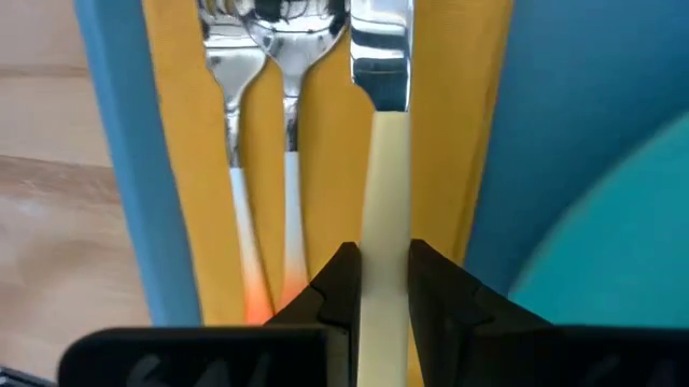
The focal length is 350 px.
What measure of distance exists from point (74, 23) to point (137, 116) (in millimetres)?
52

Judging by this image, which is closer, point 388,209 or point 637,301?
point 388,209

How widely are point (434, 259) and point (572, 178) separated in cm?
6.0

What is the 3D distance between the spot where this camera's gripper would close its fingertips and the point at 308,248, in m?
0.040

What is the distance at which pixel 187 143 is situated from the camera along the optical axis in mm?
137

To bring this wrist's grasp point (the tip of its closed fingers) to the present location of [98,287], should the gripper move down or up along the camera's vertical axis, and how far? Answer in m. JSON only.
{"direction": "down", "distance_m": 0.037}

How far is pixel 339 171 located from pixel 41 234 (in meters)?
0.197

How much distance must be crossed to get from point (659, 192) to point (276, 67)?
0.402 feet

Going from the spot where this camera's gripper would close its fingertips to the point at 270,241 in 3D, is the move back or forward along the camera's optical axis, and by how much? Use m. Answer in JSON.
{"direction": "forward", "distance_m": 0.035}

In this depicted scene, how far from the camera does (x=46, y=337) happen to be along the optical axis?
0.244 m

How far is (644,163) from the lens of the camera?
0.102m

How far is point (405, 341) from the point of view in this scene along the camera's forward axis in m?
0.098

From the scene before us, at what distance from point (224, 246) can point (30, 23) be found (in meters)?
0.129

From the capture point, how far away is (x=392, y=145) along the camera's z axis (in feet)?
0.299

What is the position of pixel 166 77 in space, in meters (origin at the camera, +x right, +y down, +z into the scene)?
(-0.067, -0.044, 0.129)

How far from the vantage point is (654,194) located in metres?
0.102

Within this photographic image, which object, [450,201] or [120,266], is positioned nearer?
[450,201]

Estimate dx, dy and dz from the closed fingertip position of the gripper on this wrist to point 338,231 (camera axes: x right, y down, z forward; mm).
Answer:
(-13, -5, 23)

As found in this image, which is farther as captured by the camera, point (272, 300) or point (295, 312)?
point (272, 300)

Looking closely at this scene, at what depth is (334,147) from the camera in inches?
4.70

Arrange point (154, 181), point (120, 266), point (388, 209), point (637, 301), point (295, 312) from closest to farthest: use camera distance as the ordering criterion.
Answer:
point (295, 312) < point (388, 209) < point (637, 301) < point (154, 181) < point (120, 266)

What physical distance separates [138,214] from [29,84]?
8.8 cm

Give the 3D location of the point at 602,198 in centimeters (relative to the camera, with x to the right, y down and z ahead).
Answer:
(8.0, 0.1, 10.8)

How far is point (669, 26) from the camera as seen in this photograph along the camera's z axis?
93mm

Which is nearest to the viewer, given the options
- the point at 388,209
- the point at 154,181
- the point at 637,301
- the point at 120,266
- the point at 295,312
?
the point at 295,312

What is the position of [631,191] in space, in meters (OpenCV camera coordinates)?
(0.087, -0.001, 0.104)

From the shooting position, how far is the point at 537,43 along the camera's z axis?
102mm
